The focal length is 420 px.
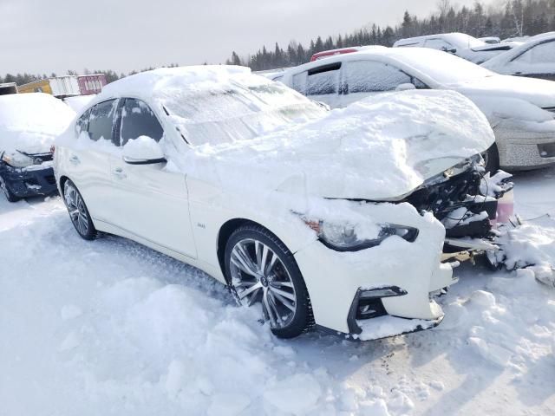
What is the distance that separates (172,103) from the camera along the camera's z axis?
3.46 meters

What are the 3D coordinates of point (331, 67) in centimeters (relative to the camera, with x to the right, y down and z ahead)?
(78, -204, 609)

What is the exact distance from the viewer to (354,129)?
2.78 meters

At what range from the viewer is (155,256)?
399cm

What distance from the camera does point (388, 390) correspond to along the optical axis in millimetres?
2145

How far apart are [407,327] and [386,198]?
2.25 feet

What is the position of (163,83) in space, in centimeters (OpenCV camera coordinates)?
(-100, -109, 370)

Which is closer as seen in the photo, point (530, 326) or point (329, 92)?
point (530, 326)

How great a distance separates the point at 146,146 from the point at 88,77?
27602 millimetres

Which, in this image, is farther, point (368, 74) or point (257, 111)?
point (368, 74)

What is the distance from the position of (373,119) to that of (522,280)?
1.50m

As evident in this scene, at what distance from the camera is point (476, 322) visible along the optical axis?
2537 mm

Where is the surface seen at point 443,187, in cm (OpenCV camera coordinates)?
(104, -13, 264)

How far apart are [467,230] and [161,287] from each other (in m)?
2.25

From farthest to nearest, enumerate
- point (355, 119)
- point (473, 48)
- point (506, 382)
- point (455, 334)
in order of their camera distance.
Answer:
point (473, 48), point (355, 119), point (455, 334), point (506, 382)

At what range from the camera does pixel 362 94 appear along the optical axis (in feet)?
18.7

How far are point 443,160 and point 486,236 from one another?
66 centimetres

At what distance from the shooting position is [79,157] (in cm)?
430

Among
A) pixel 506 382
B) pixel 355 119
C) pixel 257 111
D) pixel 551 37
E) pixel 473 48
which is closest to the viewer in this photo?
pixel 506 382

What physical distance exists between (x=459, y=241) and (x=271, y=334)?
1.31 m

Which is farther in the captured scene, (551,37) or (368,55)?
(551,37)

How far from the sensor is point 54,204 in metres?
6.36

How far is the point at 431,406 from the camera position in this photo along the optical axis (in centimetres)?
203
